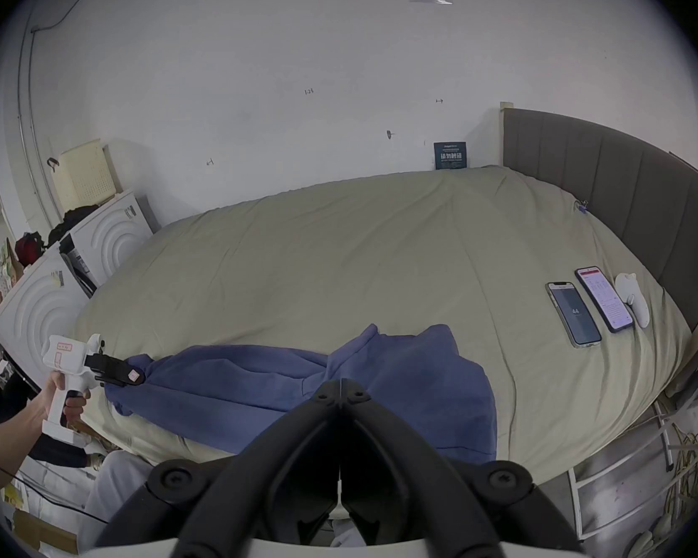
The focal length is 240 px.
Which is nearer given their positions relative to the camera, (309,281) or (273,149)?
(309,281)

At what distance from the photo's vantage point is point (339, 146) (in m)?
1.08

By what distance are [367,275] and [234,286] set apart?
1.017ft

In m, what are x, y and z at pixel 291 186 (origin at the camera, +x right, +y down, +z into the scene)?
(-0.310, -0.506, 1.215)

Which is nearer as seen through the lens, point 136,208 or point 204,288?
point 204,288

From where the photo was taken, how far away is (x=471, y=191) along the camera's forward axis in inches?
28.18

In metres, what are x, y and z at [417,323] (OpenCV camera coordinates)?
(0.107, 0.070, 0.360)

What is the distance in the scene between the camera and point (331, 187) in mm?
1012

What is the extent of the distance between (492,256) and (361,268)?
0.931ft

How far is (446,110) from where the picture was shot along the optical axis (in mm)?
933

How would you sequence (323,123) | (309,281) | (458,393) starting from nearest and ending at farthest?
(458,393) < (309,281) < (323,123)

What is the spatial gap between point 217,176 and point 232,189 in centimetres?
12.2

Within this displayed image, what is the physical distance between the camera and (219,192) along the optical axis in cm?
122.6

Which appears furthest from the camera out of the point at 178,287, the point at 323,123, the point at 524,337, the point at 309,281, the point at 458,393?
the point at 323,123

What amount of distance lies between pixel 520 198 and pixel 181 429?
3.269ft

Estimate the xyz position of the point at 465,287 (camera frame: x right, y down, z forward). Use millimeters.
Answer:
(211, 14, 400)

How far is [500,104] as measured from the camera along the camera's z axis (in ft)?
2.80

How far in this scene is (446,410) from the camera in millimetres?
223

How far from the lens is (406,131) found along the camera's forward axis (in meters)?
1.02

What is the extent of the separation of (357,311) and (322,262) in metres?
0.18

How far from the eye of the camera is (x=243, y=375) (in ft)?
1.02

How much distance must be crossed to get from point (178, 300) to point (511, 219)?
90.9cm

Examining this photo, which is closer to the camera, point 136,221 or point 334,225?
point 334,225
